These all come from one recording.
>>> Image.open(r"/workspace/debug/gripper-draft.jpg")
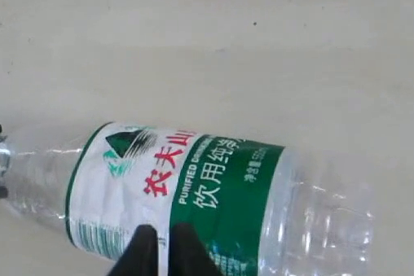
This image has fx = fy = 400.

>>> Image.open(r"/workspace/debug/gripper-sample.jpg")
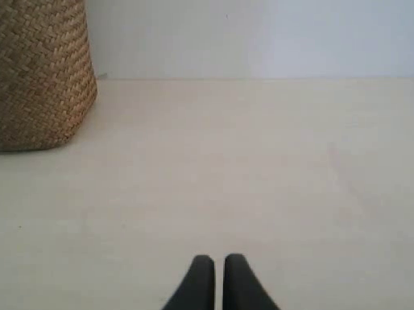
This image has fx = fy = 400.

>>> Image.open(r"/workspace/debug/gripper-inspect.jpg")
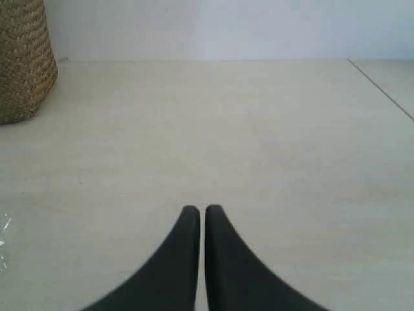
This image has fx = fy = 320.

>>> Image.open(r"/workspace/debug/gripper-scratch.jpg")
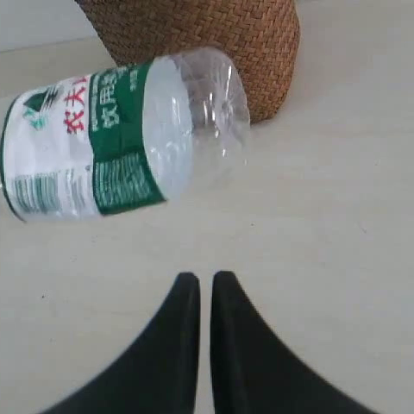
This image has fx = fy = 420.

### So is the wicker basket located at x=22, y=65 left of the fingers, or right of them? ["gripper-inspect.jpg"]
left

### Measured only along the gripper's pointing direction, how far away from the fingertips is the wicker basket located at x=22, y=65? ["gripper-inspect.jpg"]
approximately 34.8cm

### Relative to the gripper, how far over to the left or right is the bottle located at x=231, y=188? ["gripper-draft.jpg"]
right by 2.6cm

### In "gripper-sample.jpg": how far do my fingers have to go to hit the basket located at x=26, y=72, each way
left by 20.6cm / up by 2.7cm / forward by 34.4cm

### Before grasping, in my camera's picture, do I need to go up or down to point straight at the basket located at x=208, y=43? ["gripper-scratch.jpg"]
up

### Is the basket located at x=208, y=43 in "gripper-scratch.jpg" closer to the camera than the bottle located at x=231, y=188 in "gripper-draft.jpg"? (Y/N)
N

